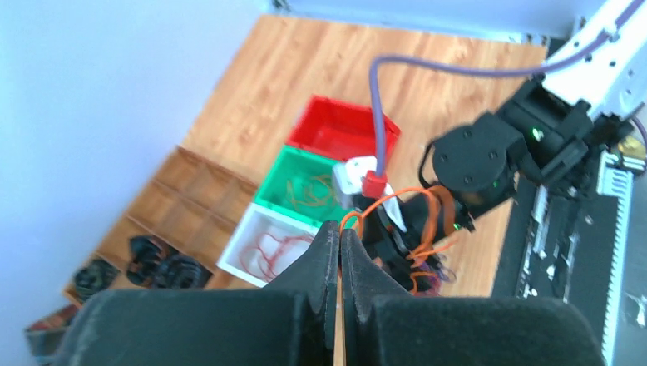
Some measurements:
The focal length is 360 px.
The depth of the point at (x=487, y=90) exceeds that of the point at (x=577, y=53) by 39.9 cm.
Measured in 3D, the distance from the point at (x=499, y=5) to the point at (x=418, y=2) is 18.1 cm.
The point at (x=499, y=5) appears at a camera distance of 76.4 cm.
